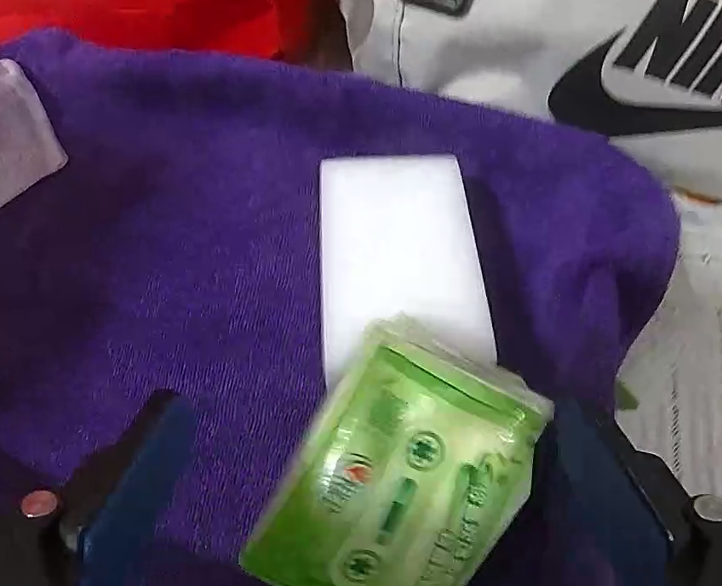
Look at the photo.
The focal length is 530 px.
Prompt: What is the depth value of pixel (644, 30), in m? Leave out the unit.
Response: 0.159

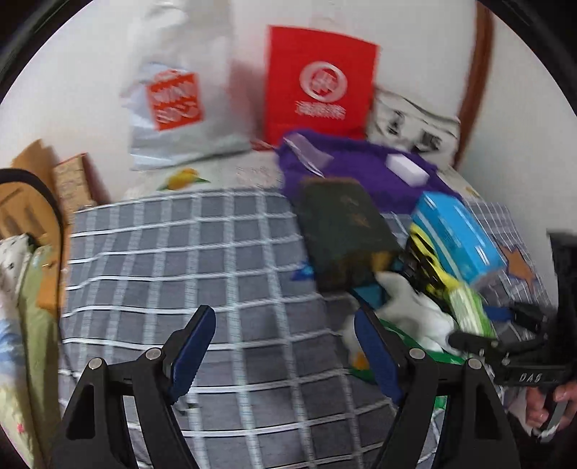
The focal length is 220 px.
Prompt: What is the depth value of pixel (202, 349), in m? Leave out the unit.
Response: 0.087

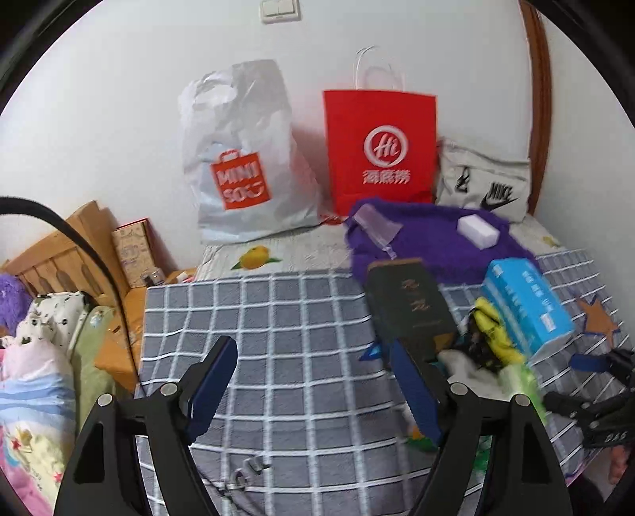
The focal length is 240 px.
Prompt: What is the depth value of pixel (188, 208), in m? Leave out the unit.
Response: 0.616

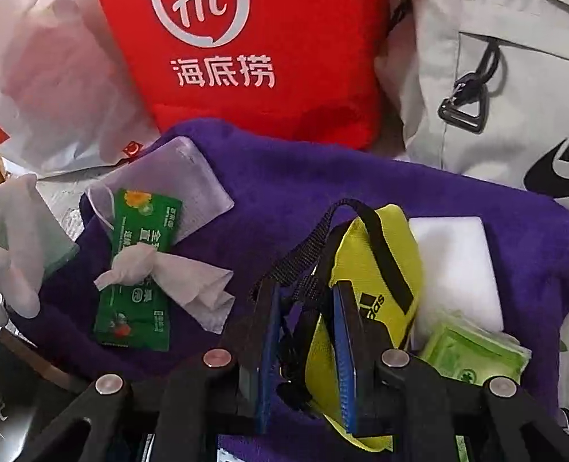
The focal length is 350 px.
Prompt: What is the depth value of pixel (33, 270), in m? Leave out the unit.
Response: 0.170

